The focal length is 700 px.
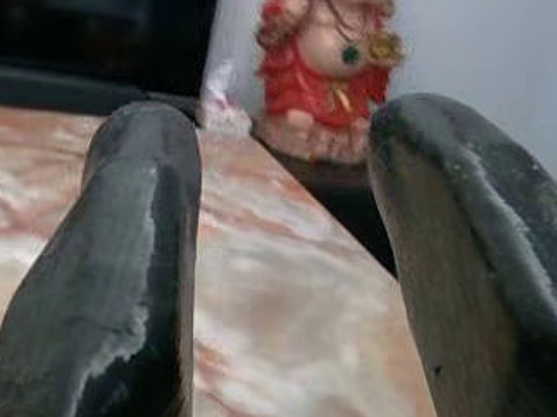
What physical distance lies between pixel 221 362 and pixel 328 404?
6.6 centimetres

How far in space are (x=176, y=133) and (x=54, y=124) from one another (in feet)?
2.48

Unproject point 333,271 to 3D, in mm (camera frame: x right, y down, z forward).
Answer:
(43, 50, 582)

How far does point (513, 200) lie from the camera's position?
0.07 meters

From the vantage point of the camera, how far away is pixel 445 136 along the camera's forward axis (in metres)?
0.08

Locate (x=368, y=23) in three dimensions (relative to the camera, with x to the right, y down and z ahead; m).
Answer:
(0.192, -0.404, 1.498)

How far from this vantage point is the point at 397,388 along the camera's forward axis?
444 millimetres

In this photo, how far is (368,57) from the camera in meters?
1.49

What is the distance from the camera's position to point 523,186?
7.2 cm

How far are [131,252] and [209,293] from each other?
0.44m

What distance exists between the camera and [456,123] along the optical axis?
0.08 meters

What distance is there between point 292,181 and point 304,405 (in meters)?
0.40

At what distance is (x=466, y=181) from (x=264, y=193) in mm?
654

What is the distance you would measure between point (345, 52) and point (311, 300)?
1.03 meters

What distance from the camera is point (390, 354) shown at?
1.576ft

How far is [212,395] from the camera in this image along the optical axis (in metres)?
0.39

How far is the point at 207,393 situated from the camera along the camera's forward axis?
0.39 metres

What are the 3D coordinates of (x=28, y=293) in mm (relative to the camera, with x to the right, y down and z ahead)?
(-23, 8, 62)
